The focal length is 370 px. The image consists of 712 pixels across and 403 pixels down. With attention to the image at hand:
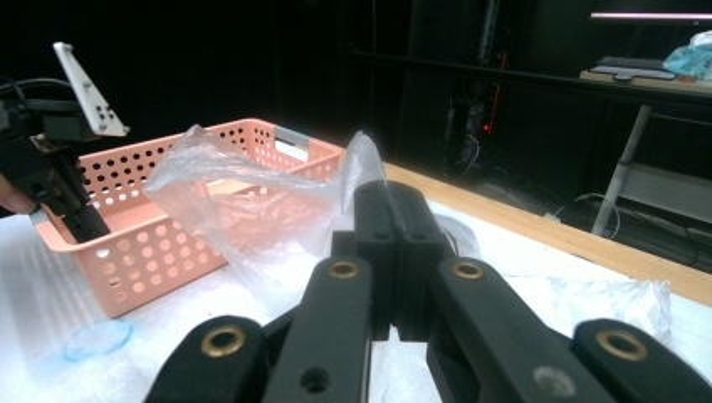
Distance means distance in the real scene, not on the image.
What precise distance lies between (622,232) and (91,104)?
1.910 metres

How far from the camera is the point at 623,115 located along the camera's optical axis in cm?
138.2

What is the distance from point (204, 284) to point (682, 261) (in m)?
1.811

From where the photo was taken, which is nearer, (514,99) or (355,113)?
(355,113)

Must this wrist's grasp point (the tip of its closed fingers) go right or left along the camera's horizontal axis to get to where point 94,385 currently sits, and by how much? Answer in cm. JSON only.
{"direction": "left", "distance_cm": 19.5}

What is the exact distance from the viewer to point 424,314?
0.082 metres

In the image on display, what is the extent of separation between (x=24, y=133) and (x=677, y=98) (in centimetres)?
111.3

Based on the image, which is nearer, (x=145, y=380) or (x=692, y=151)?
(x=145, y=380)

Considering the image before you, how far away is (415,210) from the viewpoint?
0.315ft

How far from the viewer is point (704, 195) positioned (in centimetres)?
126.3

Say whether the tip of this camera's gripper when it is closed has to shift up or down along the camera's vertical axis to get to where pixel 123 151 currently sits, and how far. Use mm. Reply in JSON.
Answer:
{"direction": "up", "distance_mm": 67}

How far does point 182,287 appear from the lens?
347mm

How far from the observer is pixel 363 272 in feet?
0.236

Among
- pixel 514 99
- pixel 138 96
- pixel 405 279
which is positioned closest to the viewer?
pixel 405 279

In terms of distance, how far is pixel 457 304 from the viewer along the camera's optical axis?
6.3cm

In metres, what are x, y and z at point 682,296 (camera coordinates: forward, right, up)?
(0.361, 0.326, -0.095)

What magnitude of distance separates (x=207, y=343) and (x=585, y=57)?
1978 mm

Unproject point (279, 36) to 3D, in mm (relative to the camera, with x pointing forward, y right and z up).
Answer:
(1254, -261, 570)

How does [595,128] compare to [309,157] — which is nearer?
[309,157]

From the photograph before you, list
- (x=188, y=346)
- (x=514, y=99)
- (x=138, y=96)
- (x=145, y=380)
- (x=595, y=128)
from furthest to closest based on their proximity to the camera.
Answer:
(x=514, y=99) > (x=595, y=128) > (x=138, y=96) > (x=145, y=380) > (x=188, y=346)

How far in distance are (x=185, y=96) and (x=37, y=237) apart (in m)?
0.748

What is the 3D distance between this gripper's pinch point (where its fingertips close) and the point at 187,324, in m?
0.265

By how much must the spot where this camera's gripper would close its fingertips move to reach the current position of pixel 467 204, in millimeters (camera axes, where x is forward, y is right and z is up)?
(408, 151, 3)

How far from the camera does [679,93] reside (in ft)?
2.612

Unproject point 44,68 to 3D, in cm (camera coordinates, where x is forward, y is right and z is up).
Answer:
(81.3, -69.7, 29.9)

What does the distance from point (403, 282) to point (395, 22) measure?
150.5 cm

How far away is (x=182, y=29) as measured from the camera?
1.010 meters
